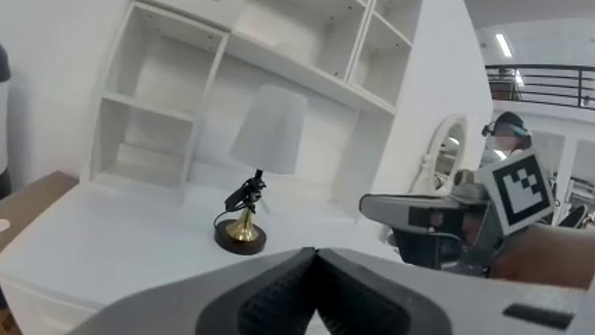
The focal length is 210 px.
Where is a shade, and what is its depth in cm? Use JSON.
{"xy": [269, 136], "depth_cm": 41.3}
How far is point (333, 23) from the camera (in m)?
0.82
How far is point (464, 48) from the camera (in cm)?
148.3
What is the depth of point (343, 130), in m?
1.01
